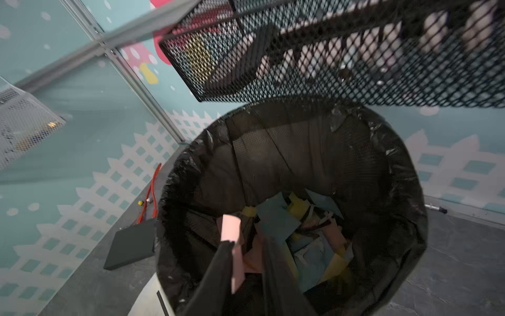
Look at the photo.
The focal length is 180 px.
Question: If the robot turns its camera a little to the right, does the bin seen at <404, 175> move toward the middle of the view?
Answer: yes

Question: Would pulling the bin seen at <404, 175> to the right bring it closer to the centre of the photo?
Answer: no

